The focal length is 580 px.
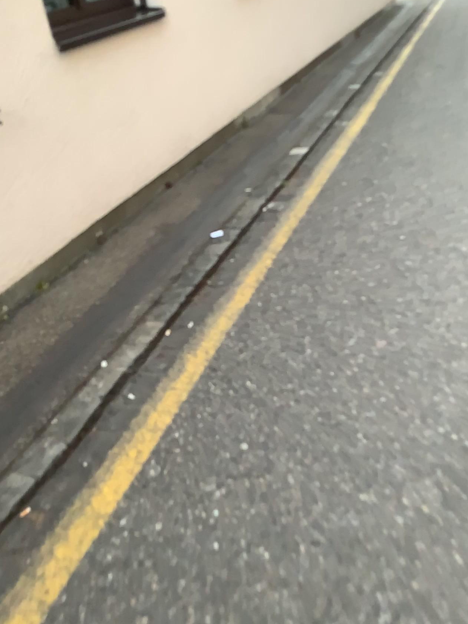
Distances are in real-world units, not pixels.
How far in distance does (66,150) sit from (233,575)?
88.1 inches

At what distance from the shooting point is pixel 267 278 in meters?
2.77

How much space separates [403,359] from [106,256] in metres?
1.73

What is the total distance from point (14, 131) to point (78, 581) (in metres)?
1.92

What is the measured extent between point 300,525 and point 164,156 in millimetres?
2956

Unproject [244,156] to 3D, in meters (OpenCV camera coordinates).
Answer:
(0.09, -1.22, 4.49)

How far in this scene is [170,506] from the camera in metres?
1.65

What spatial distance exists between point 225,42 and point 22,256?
2.98m

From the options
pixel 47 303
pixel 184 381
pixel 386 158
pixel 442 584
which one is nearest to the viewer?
pixel 442 584

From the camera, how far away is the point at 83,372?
2233 mm

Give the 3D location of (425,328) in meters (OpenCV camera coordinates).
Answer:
(0.73, 0.06, 2.22)

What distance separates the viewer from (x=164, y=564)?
58.9 inches

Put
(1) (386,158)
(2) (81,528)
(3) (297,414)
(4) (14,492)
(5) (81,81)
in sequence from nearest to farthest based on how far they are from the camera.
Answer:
(2) (81,528) → (4) (14,492) → (3) (297,414) → (5) (81,81) → (1) (386,158)

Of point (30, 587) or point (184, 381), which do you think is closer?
point (30, 587)

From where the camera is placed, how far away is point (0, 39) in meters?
2.42

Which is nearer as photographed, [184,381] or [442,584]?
[442,584]

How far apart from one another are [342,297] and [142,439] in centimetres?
108

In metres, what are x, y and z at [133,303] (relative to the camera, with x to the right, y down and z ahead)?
(-0.46, -0.04, 2.66)

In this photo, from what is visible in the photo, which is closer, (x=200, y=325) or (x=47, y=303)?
(x=200, y=325)

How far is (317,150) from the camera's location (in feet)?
14.6

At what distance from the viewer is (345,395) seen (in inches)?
77.3

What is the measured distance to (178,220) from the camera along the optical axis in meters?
3.48

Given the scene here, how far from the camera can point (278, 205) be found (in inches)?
141
